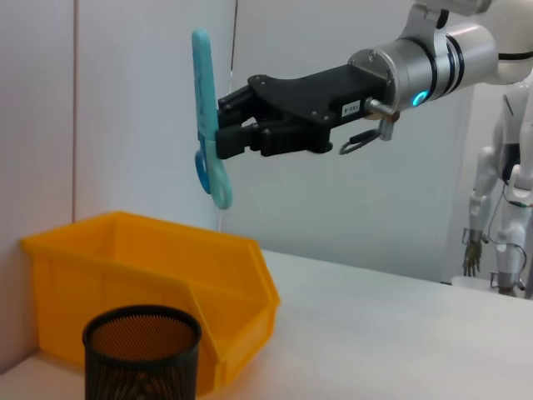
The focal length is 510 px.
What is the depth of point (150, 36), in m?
0.609
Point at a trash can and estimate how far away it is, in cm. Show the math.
Location: (217, 274)
Opposite edges: (31, 275), (273, 329)
Size in pixels = sqrt((273 - 31)**2 + (329 - 275)**2) = 248 px
Actual size ~ 24.0 cm
Distance = focal length * actual size / size in pixels = 510 * 24.0 / 248 = 49.4 cm
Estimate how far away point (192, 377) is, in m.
0.359
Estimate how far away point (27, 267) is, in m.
0.490
